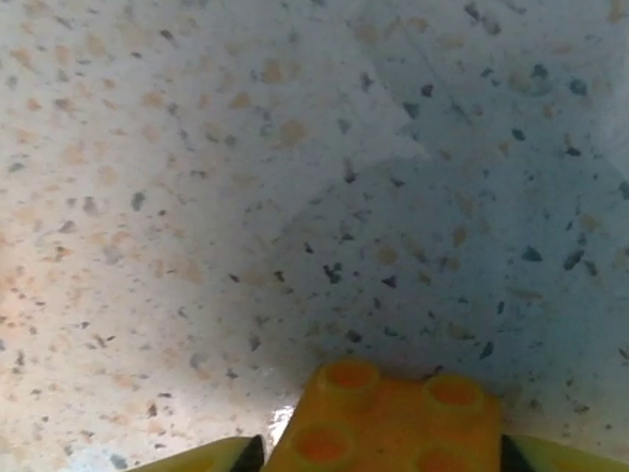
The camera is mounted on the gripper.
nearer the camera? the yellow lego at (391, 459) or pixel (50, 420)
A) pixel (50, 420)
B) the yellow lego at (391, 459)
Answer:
B
